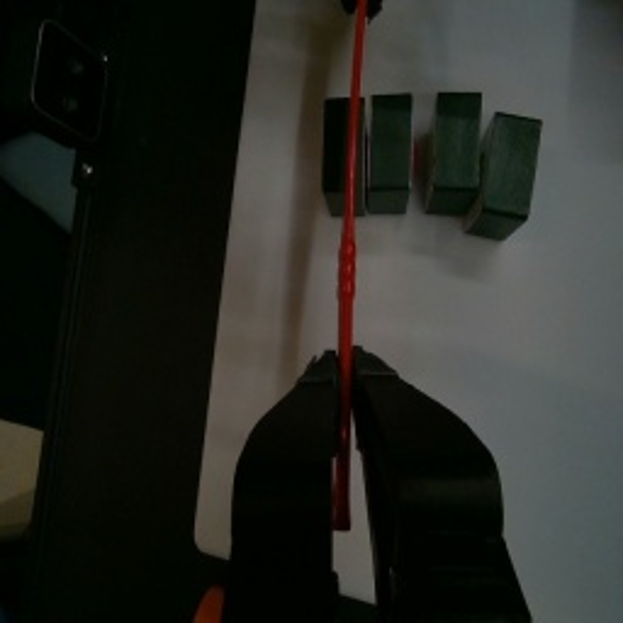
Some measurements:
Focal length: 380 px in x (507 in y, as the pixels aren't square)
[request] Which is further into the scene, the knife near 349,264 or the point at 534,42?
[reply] the point at 534,42
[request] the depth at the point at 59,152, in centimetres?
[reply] 24.5 centimetres
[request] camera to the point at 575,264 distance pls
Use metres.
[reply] 0.193 metres
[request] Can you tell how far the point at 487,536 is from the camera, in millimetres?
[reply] 70 millimetres
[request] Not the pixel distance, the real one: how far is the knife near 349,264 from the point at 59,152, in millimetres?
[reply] 224 millimetres
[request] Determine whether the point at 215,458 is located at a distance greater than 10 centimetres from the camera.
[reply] yes
